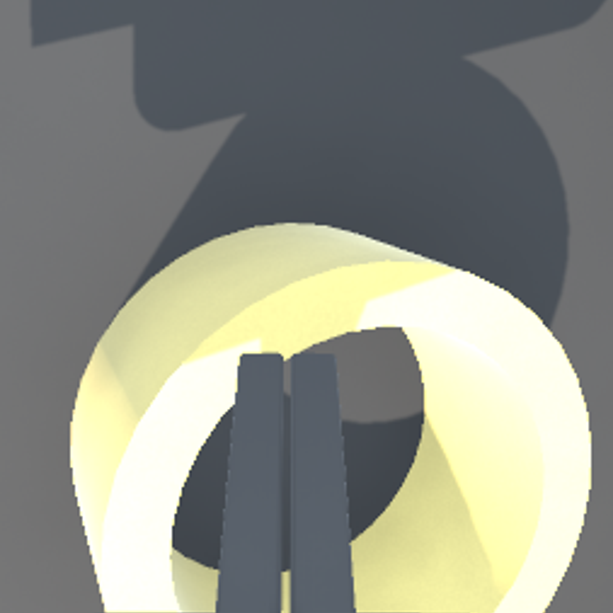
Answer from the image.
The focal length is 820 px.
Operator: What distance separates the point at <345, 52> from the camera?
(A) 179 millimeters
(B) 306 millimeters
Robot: A
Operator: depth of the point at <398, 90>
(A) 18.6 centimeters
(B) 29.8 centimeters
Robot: A
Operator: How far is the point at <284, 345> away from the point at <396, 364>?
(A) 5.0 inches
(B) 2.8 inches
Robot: B
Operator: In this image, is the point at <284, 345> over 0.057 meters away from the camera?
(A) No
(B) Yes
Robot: B
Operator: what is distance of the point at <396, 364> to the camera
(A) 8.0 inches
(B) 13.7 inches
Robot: A
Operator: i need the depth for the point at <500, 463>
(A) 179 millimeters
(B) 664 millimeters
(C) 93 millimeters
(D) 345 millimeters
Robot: A
